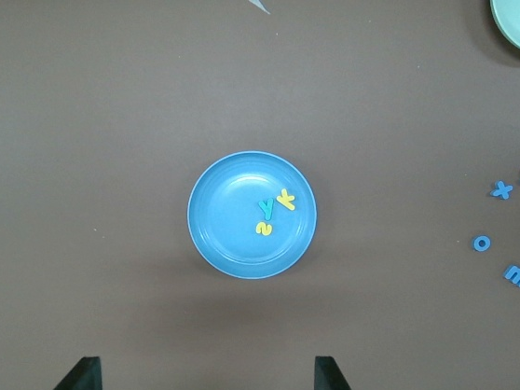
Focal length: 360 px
> To aim at the blue plate at 246,230, where should the TCP go, across and up or down? Tell me briefly.
Roughly 32 mm right and 22 mm up.
> Tool tip moves 1000 mm along its heading. Still short of the blue plate at 246,230 afterwards?
no
